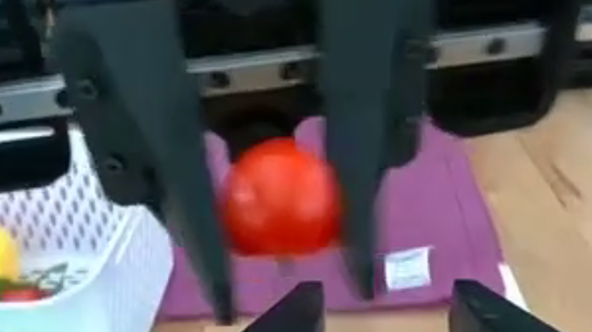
**Question:** Tell me if the point at (52,165) is nearer to the camera than 100 millimeters.
a. Yes b. No
**Answer:** b.

**Question:** how far the point at (30,196) from the point at (490,4)
a. 621 millimeters b. 309 millimeters
**Answer:** b.

**Question:** which one closer to camera, the point at (252,194) or the point at (490,4)?
a. the point at (490,4) b. the point at (252,194)
**Answer:** b.

**Question:** What's the spatial distance between the point at (339,165) and the point at (252,194)?
**Answer:** 21 millimeters

**Question:** Find the depth of the point at (339,165).
a. 65 millimeters b. 279 millimeters c. 135 millimeters
**Answer:** c.

**Question:** What's the spatial distance between the point at (52,165) and the point at (503,147)?
a. 385 millimeters b. 664 millimeters
**Answer:** a.

